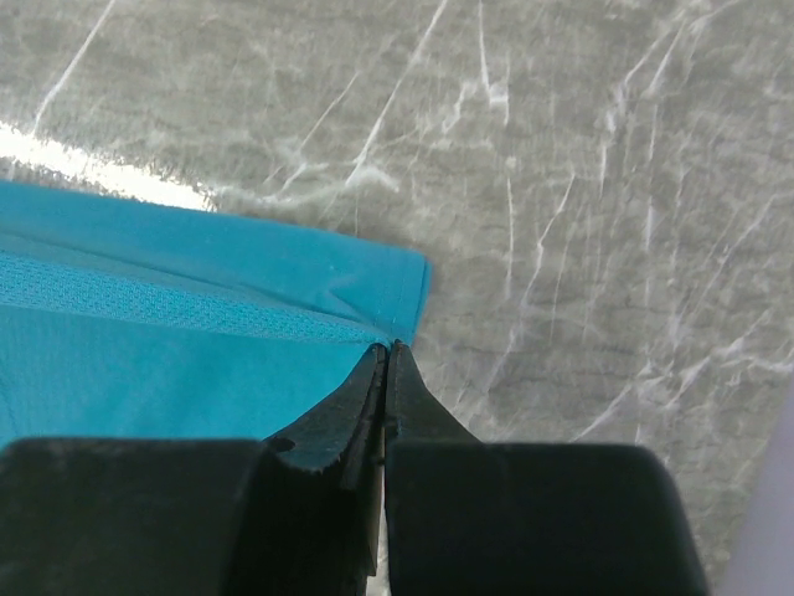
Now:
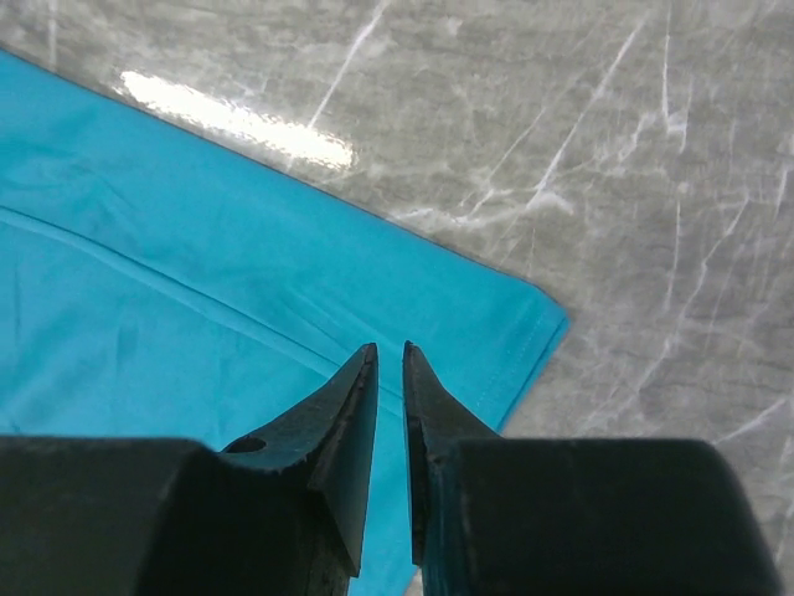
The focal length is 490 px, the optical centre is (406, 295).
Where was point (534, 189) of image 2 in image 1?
[352, 163]
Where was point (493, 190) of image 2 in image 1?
[305, 164]
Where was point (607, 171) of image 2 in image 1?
[432, 144]
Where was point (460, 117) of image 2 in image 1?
[261, 77]
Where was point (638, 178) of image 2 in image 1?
[464, 151]
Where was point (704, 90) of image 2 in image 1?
[521, 61]
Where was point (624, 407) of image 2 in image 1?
[474, 413]
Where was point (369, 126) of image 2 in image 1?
[145, 83]
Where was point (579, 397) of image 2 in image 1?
hidden
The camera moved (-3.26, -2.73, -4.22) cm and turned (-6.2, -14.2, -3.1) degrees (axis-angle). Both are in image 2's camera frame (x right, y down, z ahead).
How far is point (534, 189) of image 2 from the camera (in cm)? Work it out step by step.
In image 1: (352, 163)
Lens distortion: small
Without the rotation = (352, 163) rotated by (6.2, 14.2, 3.1) degrees = (483, 104)
Disparity in y = 104 - 189 = -85 px
Pixels from centre = 104 - 295 = -191 px
Depth = (focal length * move down - pixels from centre * move ahead) / disparity = (490 * (-2.73) - (-191) * (-4.22)) / (-85) = (-1337.7 - 806.02) / (-85) = -2143.72 / (-85) = 25.2 cm
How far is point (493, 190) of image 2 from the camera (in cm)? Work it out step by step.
In image 1: (305, 164)
Lens distortion: small
Without the rotation = (305, 164) rotated by (6.2, 14.2, 3.1) degrees = (435, 106)
Disparity in y = 106 - 190 = -84 px
Pixels from centre = 106 - 295 = -189 px
Depth = (focal length * move down - pixels from centre * move ahead) / disparity = (490 * (-2.73) - (-189) * (-4.22)) / (-84) = (-1337.7 - 797.58) / (-84) = -2135.28 / (-84) = 25.4 cm
